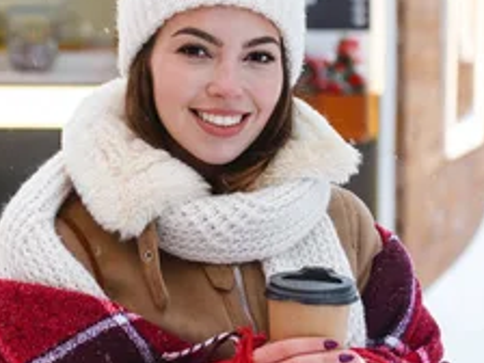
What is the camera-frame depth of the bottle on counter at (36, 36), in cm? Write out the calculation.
Opposite edges: (33, 7), (33, 73)
True size across the view ≈ 24.6 cm
Size in pixels = 73 - 7 = 66 px
Focal length ≈ 1930 px
Distance from the camera = focal length * true size / size in pixels = 1930 * 24.6 / 66 = 719.4 cm
